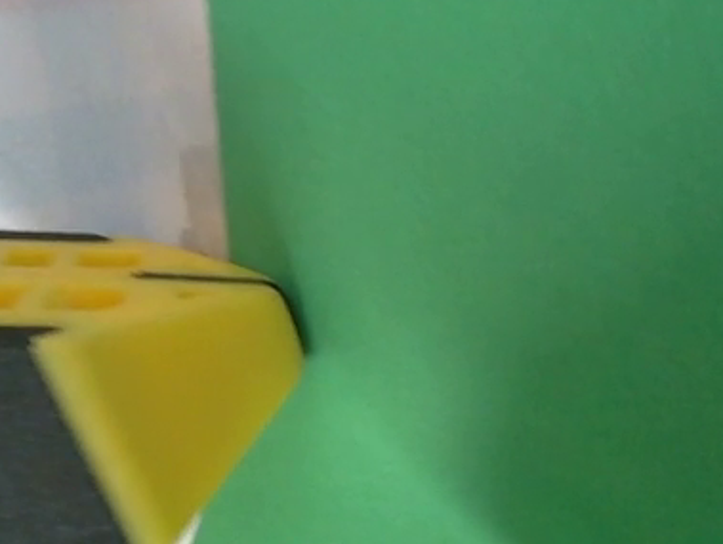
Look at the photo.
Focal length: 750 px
In this image, the depth of the sheet @ x=588, y=231 is roughly 8 centimetres.
Measured from the camera, the spot at x=453, y=312 is 9 centimetres away.
Between the sheet @ x=588, y=231 and the spot at x=243, y=161, the distance is 6 centimetres.
The depth of the spot at x=243, y=161 is 12 centimetres.
